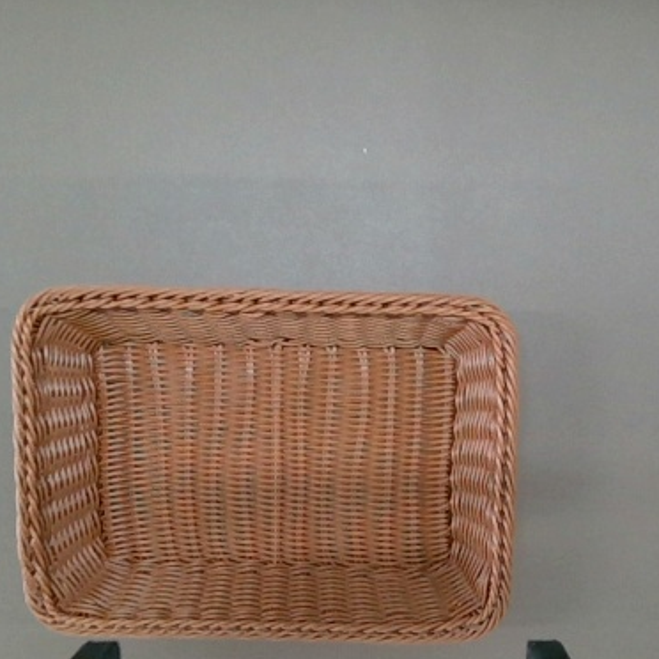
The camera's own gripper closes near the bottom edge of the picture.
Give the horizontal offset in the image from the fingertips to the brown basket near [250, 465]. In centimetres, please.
It comes to 8.1 cm to the left.
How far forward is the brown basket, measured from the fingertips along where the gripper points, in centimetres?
It's 36.1 cm.
